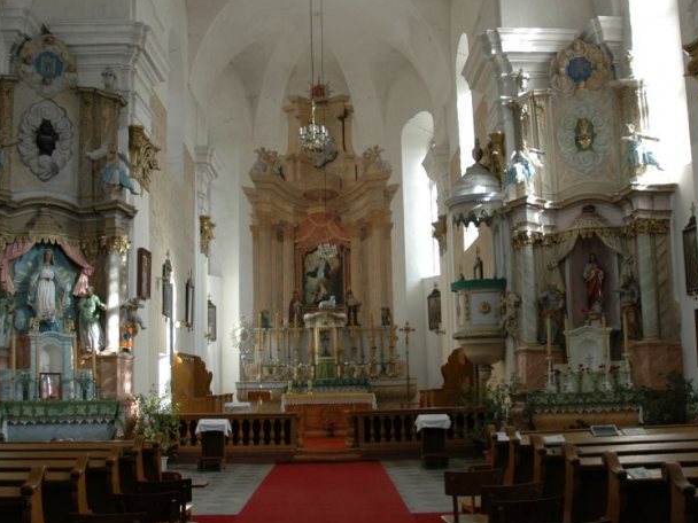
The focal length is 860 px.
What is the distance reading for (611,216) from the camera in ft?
48.2

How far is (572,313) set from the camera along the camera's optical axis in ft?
48.6

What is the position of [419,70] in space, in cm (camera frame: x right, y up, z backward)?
(194, 527, -2396)

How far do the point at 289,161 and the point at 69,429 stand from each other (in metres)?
15.3

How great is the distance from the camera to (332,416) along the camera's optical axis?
18986mm

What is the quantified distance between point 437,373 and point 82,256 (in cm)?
1311

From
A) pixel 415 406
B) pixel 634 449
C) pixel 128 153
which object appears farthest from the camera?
pixel 415 406

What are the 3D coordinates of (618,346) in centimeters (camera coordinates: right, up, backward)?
(446, -142, -1440)

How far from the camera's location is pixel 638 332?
13979 mm

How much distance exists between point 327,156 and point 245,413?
12.8 meters

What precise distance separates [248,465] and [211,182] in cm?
1514

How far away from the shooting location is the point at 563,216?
15.0m

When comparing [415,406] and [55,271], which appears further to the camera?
[415,406]

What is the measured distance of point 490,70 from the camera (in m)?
16.2

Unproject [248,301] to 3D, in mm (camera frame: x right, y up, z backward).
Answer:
(-3018, -1190, -25764)

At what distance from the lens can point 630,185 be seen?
550 inches

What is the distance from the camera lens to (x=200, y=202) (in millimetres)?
23400

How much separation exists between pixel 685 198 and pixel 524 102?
130 inches

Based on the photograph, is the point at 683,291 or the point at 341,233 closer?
the point at 683,291

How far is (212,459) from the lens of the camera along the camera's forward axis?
13148 millimetres

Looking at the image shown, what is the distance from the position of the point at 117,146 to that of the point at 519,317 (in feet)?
24.4

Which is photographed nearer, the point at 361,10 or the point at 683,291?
the point at 683,291

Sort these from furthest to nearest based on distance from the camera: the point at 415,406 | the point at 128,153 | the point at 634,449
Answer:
the point at 415,406 > the point at 128,153 > the point at 634,449
